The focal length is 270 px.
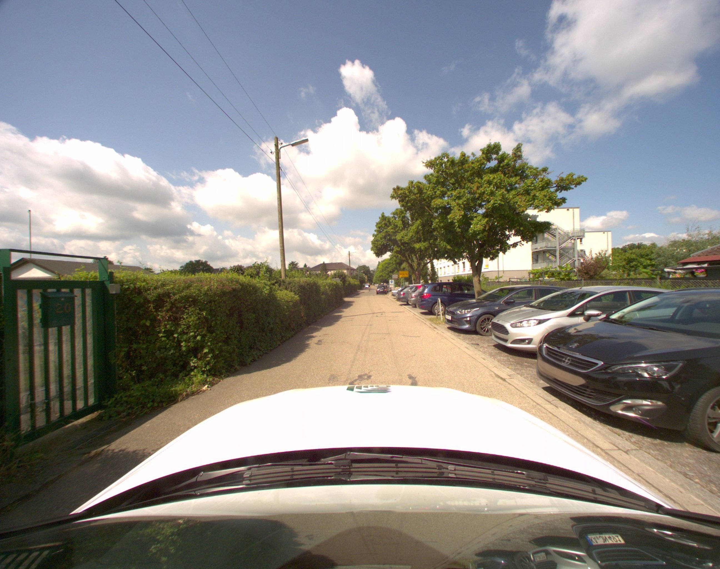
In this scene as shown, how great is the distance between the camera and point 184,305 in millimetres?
4337

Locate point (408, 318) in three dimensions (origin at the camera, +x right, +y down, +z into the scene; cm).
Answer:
(198, 159, 1226)

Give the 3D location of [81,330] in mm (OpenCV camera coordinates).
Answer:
(-3569, 587, 3395)

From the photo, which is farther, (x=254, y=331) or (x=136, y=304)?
(x=254, y=331)

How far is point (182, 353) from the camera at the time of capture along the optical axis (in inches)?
170

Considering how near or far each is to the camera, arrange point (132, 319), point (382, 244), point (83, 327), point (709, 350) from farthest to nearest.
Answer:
1. point (382, 244)
2. point (132, 319)
3. point (83, 327)
4. point (709, 350)

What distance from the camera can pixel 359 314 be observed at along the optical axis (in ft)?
46.5

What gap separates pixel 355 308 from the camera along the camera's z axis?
59.0 ft

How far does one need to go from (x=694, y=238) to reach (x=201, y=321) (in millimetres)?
20015

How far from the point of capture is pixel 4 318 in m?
2.69

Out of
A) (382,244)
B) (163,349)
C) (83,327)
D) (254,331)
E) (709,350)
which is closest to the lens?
(709,350)

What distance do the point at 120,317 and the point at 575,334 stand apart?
20.5 feet

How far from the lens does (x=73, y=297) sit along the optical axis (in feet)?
10.6

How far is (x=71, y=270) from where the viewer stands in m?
12.8

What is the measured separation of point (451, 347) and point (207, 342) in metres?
5.11

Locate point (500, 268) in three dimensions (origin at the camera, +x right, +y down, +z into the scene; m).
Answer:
(19.91, -2.14, 39.51)

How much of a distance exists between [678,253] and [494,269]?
26896 mm

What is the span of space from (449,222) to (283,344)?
7.48 meters

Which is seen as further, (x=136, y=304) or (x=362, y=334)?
(x=362, y=334)

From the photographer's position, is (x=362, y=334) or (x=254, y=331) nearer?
(x=254, y=331)

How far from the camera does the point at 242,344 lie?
17.9ft

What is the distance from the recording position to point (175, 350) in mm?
4227

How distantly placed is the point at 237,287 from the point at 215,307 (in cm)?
66
